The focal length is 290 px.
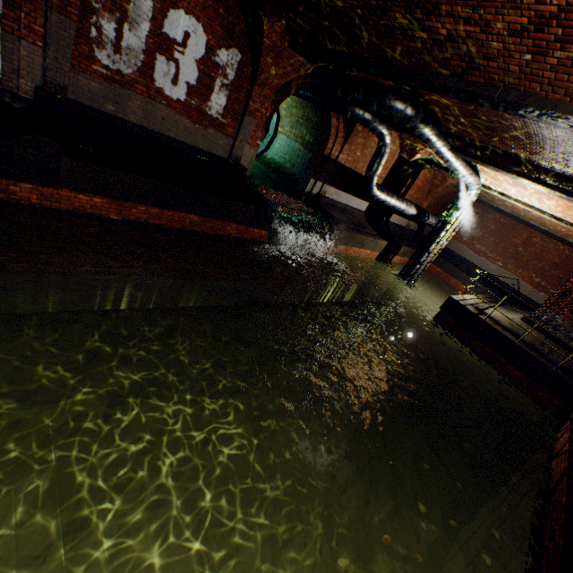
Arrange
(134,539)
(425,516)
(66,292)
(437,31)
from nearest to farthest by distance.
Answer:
(437,31)
(134,539)
(66,292)
(425,516)

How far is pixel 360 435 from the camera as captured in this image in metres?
10.7

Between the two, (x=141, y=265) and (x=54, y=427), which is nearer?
(x=54, y=427)

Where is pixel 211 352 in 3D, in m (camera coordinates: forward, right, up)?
(10.23, -2.67, -2.35)

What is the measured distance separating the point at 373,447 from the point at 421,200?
16.3 m

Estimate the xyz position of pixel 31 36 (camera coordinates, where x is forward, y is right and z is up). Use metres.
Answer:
(6.06, -5.39, 5.29)

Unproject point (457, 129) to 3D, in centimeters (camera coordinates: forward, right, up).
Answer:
(850, 506, 466)

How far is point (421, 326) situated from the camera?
70.7 ft

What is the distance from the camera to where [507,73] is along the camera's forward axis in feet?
13.9

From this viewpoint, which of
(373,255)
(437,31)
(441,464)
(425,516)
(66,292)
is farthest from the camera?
(373,255)

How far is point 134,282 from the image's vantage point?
863cm

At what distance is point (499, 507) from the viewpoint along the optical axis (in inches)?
287

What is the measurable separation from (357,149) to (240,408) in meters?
12.2

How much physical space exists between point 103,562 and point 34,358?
15.6 ft

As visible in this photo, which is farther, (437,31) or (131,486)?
(131,486)

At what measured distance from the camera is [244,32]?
26.9 ft

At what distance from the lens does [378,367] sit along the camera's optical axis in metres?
13.7

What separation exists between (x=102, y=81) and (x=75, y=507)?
9580 mm

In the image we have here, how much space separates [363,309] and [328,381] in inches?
303

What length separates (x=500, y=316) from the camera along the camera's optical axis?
1196 centimetres

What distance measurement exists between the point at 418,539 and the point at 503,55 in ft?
34.8

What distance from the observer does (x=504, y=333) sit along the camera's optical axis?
10719 mm

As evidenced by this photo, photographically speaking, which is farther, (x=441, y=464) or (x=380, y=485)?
(x=441, y=464)
